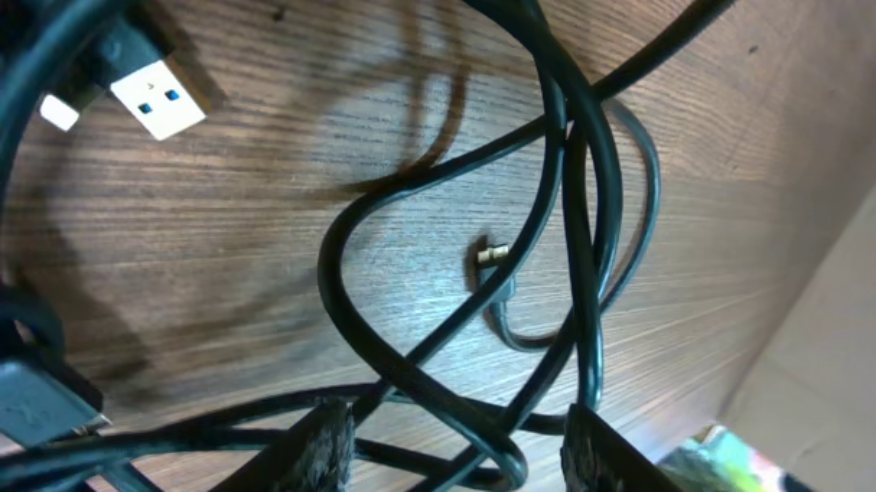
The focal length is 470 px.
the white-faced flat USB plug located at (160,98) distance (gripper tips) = 9 centimetres
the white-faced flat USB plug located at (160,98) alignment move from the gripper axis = left 6 centimetres and up 6 centimetres
